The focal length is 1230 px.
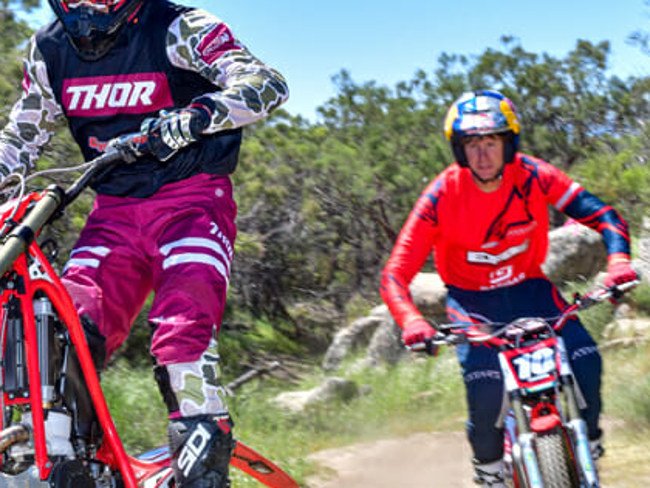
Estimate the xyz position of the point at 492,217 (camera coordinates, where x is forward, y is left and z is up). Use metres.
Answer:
(7.18, -0.98, 0.15)

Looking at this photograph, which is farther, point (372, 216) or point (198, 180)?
point (372, 216)

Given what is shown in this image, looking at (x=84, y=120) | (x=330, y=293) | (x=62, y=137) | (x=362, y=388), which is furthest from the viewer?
(x=330, y=293)

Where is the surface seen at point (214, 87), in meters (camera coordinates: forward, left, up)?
(4.72, 0.42, 0.59)

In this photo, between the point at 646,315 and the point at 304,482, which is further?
the point at 646,315

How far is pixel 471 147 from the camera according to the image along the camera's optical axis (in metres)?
7.11

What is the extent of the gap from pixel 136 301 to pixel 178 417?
1.79 feet

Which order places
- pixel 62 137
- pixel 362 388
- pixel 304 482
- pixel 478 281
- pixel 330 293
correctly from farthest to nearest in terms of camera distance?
pixel 330 293 > pixel 362 388 > pixel 62 137 > pixel 304 482 > pixel 478 281

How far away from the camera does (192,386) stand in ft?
14.3

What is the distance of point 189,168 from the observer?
182 inches

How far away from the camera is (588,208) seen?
23.6ft

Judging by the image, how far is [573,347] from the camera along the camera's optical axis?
6.88 m

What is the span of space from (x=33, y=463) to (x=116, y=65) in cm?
158

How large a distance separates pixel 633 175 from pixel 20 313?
29.7 feet

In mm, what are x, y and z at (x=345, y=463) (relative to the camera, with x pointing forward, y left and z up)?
(13557, -233, -2452)

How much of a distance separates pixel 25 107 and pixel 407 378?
46.7 ft

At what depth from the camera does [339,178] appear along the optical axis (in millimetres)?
25613

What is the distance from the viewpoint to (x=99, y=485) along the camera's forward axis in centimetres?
408

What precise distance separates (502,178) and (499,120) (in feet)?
1.30

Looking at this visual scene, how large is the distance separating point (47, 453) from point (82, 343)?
1.39 feet

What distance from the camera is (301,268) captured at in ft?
80.6

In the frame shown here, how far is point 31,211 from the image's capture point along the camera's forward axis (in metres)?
4.07
